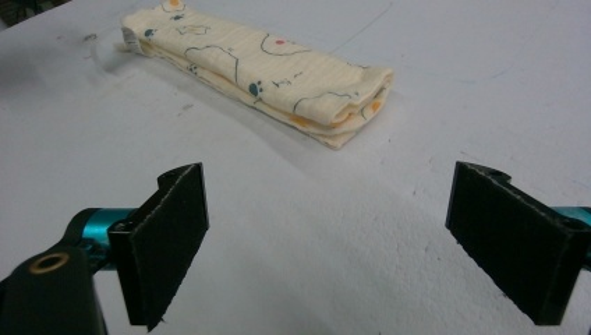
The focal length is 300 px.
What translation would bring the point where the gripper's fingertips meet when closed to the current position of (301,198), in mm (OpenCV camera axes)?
(-5, 12, 66)

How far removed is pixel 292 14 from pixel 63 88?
250 millimetres

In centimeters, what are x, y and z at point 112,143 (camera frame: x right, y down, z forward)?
(-14.4, -1.9, 23.8)

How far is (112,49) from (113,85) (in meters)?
0.08

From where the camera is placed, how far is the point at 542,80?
0.21 meters

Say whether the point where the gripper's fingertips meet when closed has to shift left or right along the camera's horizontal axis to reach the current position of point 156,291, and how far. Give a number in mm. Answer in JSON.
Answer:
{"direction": "left", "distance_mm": 41}

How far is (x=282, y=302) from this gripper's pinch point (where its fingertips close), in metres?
0.07

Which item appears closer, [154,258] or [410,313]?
[154,258]

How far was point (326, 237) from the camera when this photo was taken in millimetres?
160

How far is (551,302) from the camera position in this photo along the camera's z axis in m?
0.07

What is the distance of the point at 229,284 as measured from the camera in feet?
0.50

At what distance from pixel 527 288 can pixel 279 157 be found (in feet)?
0.49

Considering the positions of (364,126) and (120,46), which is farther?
(120,46)

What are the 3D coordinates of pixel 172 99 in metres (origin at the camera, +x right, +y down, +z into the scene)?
(-0.107, -0.058, 0.263)

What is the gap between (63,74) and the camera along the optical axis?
32.5 cm

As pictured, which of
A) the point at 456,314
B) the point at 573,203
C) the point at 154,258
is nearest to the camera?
the point at 154,258

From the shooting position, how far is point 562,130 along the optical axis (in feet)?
0.59

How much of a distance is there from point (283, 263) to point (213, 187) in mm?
70

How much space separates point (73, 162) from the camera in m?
0.23

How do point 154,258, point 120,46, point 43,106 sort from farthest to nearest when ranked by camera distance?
point 120,46 → point 43,106 → point 154,258

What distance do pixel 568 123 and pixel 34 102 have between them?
0.44 m

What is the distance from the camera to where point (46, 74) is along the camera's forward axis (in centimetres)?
33.2

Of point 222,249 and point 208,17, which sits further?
point 208,17

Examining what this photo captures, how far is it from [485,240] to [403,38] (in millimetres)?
235

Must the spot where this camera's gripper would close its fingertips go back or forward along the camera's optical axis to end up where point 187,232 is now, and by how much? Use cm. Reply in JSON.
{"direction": "back", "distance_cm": 2.6}

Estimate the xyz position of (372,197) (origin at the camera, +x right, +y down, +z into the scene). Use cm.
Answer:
(4.4, 1.7, 17.1)

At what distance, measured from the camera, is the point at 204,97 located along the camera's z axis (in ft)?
0.85
